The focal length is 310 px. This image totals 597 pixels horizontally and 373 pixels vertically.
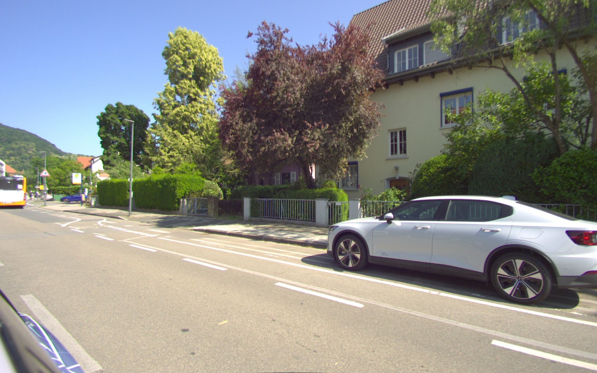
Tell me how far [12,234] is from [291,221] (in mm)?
10639

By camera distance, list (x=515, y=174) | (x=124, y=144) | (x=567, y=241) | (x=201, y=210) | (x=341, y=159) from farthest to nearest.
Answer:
(x=124, y=144) → (x=201, y=210) → (x=341, y=159) → (x=515, y=174) → (x=567, y=241)

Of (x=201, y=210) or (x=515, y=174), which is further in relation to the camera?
(x=201, y=210)

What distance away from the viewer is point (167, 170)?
30669mm

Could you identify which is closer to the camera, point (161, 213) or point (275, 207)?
point (275, 207)

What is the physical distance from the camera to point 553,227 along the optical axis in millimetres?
4121

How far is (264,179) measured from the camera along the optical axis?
107ft

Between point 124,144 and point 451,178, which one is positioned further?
point 124,144

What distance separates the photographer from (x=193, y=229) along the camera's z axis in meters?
13.7

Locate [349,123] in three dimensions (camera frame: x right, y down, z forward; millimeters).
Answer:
(2459, -2656, 13672)

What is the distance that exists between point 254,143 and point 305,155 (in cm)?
225

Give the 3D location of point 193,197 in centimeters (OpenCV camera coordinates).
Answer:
(-661, 76, 2033)

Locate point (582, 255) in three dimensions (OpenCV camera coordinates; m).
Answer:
(3.61, 0.85, 3.87)

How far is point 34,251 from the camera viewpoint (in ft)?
26.7

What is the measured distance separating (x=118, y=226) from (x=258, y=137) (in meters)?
8.27

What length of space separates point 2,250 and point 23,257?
1513mm

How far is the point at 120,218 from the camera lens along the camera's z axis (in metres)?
19.1

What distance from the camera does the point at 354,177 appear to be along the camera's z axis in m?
18.6

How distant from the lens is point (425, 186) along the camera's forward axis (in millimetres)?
11269

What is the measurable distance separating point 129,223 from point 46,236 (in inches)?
212

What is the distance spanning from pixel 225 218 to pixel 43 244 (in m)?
9.29

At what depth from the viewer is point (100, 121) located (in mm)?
40104

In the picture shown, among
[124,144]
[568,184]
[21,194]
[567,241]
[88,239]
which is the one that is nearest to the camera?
[567,241]
